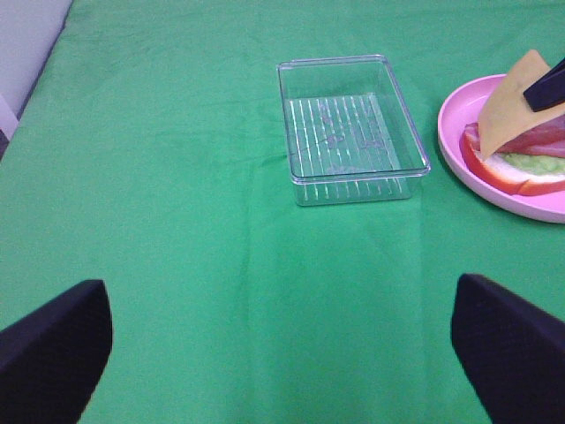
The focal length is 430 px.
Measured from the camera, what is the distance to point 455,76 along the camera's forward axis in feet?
1.891

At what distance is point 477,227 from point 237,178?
0.808ft

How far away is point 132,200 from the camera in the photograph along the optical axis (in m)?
0.454

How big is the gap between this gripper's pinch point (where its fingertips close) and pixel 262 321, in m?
0.262

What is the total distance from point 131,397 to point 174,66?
0.423 metres

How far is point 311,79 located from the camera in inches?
21.26

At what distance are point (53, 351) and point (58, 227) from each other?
15.08 inches

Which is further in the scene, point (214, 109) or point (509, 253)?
point (214, 109)

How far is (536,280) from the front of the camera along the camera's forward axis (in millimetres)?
391

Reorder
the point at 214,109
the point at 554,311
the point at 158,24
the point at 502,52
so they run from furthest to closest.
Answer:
the point at 158,24
the point at 502,52
the point at 214,109
the point at 554,311

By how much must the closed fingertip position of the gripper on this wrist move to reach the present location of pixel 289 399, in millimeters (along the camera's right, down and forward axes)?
(6, 125, 211)

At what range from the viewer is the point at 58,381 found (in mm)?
95

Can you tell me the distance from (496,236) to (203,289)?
0.280 m

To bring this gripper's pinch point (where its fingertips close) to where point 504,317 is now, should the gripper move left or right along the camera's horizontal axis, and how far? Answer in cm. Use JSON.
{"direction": "right", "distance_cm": 5.0}

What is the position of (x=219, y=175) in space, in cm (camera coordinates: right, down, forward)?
(-6.7, -1.9, 47.5)

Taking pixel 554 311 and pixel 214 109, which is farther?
pixel 214 109

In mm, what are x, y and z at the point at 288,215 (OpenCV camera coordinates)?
(8, 23, 439)

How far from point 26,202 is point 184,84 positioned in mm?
239

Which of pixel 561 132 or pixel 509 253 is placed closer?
pixel 509 253

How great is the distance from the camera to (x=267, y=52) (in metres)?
0.620

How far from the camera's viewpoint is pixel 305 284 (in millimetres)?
390

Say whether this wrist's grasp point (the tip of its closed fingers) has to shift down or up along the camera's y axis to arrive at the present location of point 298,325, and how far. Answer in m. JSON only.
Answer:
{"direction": "down", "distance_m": 0.080}

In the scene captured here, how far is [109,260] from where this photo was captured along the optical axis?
1.345 feet

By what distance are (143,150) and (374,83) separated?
11.51 inches

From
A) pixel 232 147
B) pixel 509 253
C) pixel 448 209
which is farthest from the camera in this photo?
pixel 232 147

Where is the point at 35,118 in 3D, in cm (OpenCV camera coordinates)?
(-29.9, -9.0, 53.6)

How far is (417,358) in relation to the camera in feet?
1.148
